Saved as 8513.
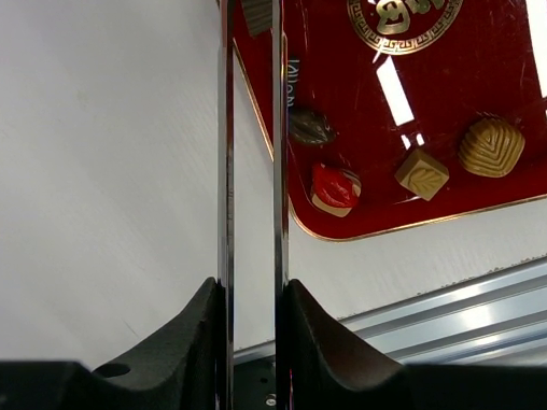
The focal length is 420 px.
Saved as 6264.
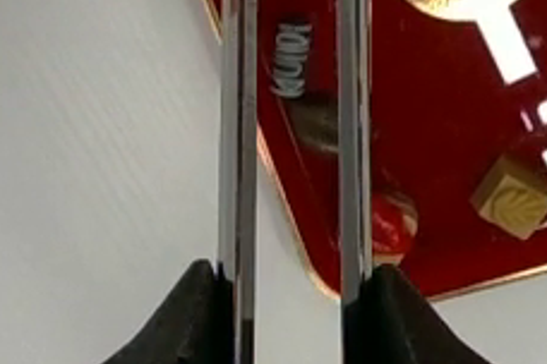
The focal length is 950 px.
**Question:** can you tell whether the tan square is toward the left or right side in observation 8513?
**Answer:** right

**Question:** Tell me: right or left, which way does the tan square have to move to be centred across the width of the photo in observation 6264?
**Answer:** left

